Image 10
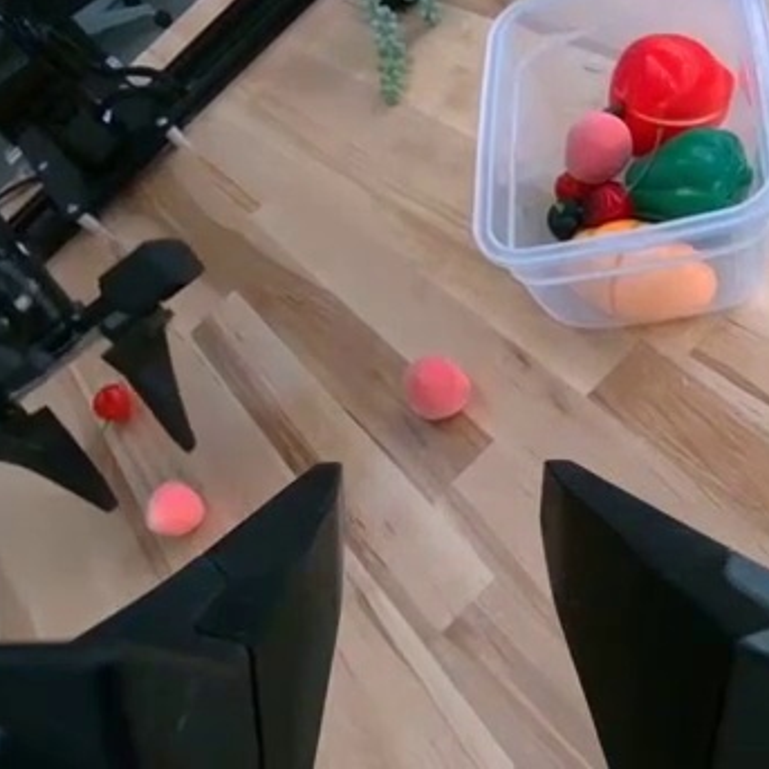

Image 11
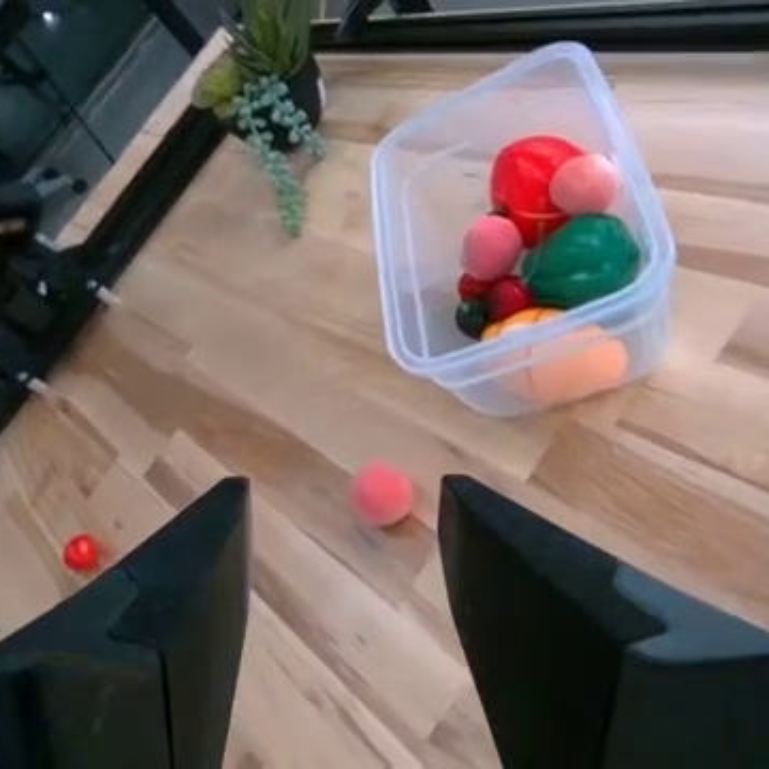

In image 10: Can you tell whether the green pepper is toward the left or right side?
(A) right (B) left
A
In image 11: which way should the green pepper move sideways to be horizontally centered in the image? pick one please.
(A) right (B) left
B
